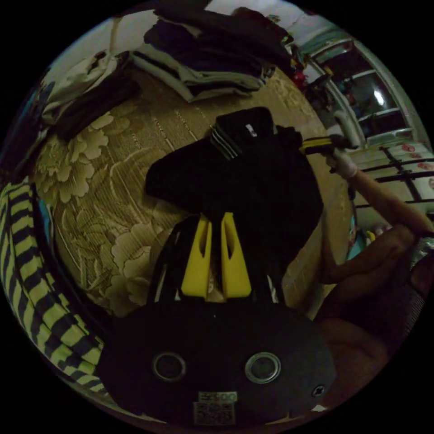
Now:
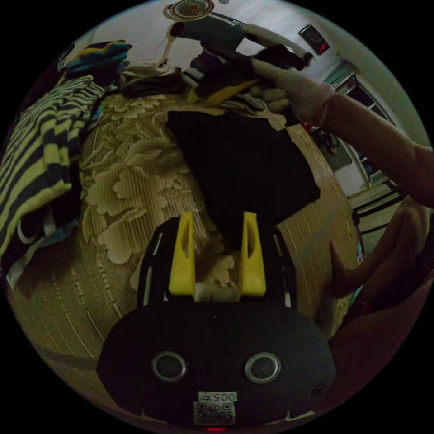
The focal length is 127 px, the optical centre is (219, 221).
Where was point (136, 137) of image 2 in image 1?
[109, 233]
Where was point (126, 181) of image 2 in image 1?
[138, 293]
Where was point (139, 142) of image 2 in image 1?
[118, 242]
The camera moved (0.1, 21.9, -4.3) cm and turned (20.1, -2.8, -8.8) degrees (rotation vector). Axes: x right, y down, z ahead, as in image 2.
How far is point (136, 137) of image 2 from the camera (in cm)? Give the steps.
Match in image 1: (109, 233)
Lens distortion: too large to triangulate
Depth: about 19.4 cm
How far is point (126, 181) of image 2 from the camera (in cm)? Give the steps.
Match in image 1: (138, 293)
Lens distortion: too large to triangulate
Depth: about 17.0 cm
